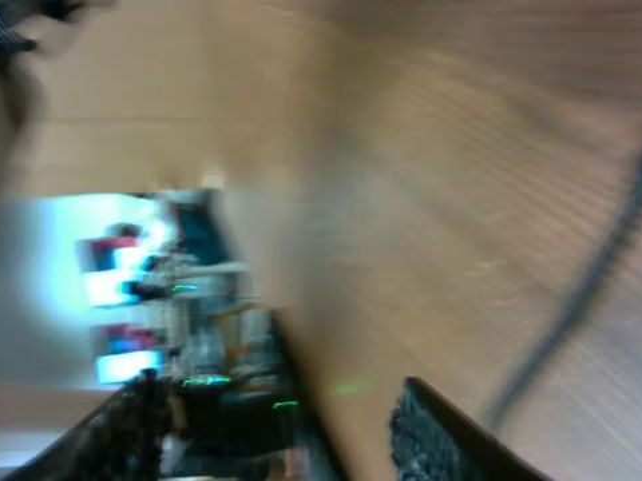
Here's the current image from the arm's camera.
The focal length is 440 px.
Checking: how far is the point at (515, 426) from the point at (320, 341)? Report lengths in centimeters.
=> 24.7 cm
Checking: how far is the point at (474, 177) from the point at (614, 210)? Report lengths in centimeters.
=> 7.1 cm
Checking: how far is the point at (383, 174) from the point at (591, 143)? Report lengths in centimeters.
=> 14.6 cm
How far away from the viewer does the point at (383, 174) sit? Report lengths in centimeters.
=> 30.4 cm
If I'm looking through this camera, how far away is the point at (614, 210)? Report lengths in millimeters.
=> 167 mm
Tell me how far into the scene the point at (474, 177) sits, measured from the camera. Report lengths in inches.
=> 9.0 in
